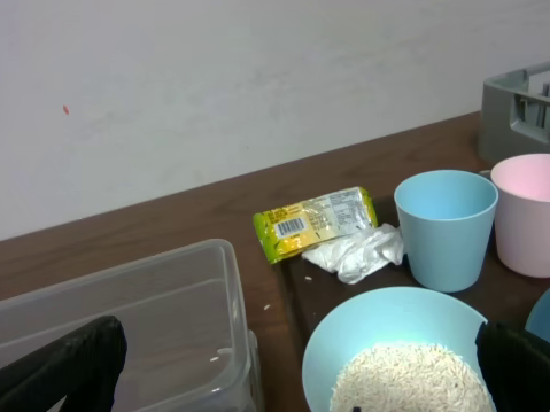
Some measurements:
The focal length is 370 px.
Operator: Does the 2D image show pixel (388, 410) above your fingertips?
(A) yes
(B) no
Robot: (B)
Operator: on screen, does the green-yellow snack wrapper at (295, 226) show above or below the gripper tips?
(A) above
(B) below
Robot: (A)
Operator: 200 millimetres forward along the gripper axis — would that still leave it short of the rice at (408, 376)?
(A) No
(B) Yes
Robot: (A)
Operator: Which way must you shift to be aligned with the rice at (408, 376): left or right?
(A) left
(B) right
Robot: (B)
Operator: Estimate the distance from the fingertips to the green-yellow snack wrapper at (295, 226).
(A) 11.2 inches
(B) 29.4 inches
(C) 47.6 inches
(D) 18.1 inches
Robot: (A)
